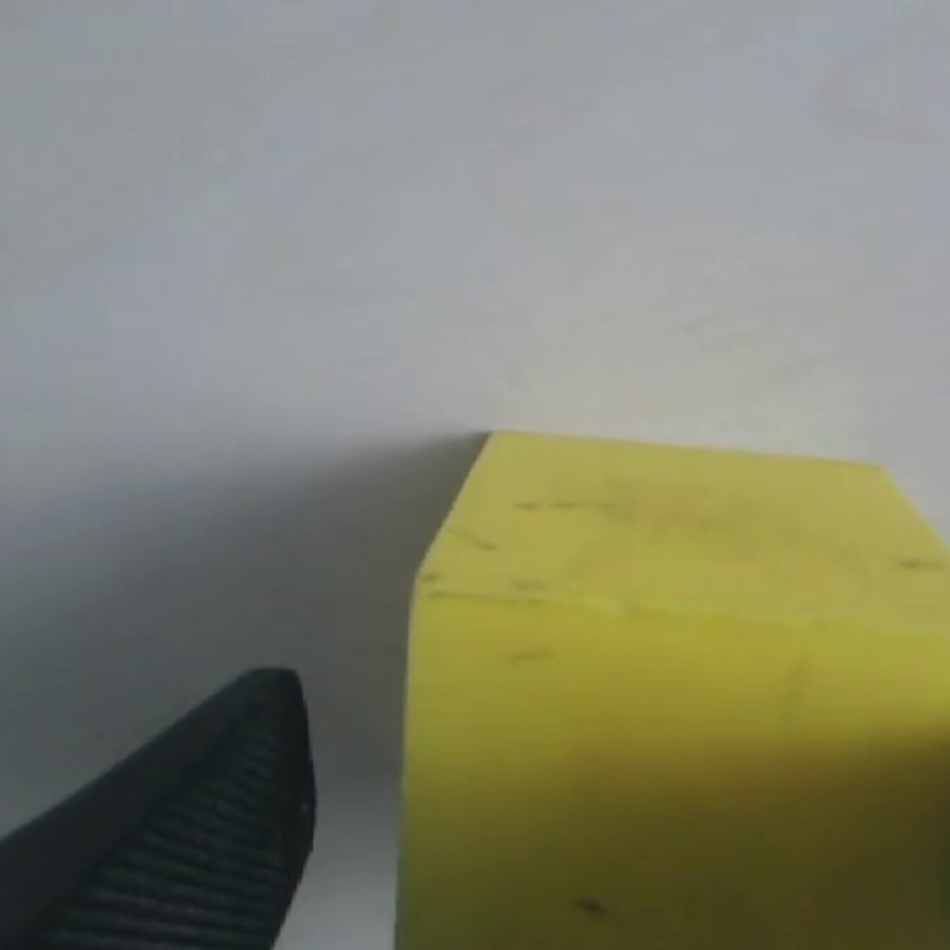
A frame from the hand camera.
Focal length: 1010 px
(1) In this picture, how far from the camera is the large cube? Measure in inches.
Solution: 4.0 inches
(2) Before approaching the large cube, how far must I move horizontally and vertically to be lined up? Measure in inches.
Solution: 0.2 inches to the right and 0.6 inches up
